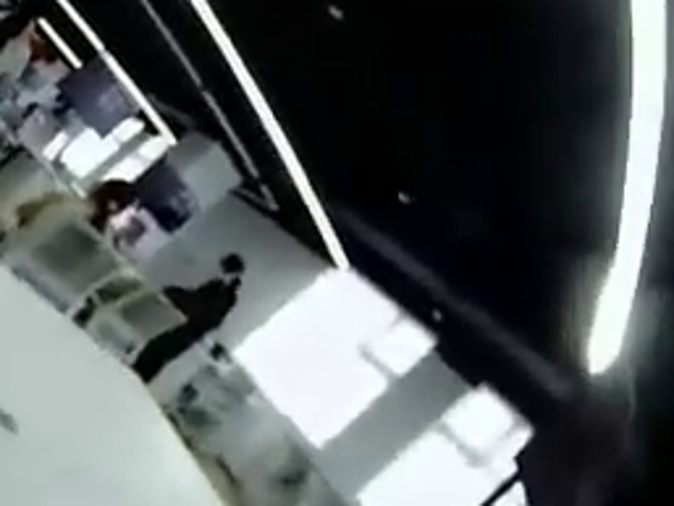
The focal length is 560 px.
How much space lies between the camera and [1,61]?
7.329 feet

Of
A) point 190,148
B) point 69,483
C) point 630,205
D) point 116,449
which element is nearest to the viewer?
point 69,483

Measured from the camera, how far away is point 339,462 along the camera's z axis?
174.63 inches

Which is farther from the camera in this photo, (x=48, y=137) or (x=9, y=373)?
(x=48, y=137)

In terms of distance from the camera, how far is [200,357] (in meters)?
4.290

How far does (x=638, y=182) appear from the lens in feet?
6.062

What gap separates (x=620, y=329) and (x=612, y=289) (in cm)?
24.9

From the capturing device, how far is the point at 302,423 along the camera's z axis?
4.711 m

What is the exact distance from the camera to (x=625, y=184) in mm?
1910

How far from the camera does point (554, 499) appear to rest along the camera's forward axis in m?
1.076

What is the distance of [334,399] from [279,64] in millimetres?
2883

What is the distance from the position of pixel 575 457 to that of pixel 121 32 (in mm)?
5856

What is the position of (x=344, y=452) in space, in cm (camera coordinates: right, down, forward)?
(9.8, 167.0, 449.1)

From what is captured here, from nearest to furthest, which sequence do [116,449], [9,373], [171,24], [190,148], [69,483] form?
[69,483] < [9,373] < [116,449] < [171,24] < [190,148]

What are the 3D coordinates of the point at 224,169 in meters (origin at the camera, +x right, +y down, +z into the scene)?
(-1.208, -0.950, 6.042)

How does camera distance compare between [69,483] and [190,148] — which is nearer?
[69,483]

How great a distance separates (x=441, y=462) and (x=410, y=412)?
536mm

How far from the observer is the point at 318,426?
4.681 m

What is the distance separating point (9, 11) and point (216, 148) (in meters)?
3.833

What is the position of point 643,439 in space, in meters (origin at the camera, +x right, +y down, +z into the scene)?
(2.238, 1.131, 3.342)

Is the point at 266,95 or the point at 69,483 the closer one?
the point at 69,483

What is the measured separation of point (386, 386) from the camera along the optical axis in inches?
190.45

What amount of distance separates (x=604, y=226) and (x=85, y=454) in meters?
2.793
